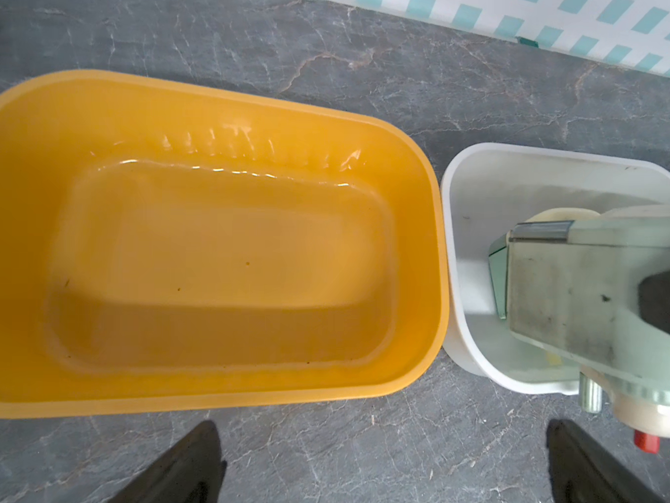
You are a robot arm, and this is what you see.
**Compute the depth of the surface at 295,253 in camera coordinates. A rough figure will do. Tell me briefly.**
The surface at 295,253 sits 25 cm from the camera.

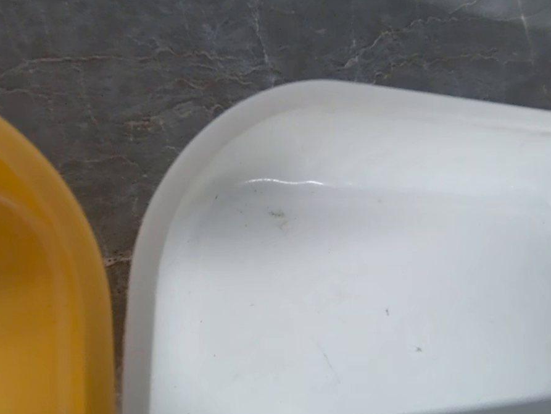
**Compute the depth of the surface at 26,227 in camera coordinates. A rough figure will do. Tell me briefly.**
The surface at 26,227 sits 13 cm from the camera.

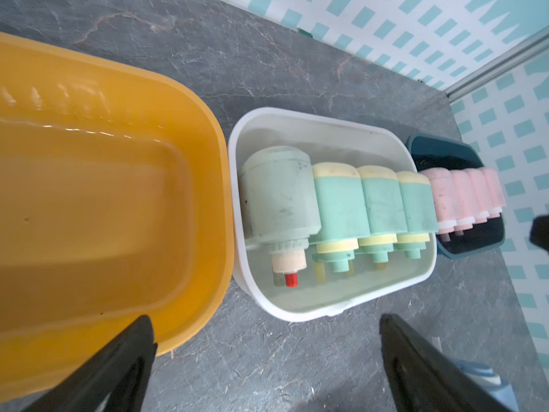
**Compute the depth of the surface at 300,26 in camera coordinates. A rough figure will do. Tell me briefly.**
The surface at 300,26 sits 39 cm from the camera.

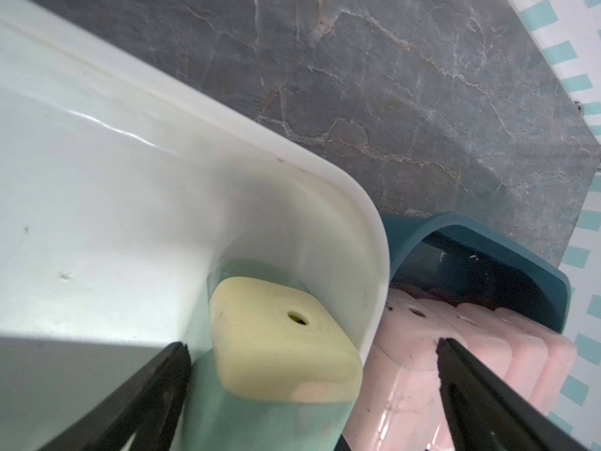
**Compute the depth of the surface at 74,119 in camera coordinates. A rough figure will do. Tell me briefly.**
The surface at 74,119 sits 11 cm from the camera.

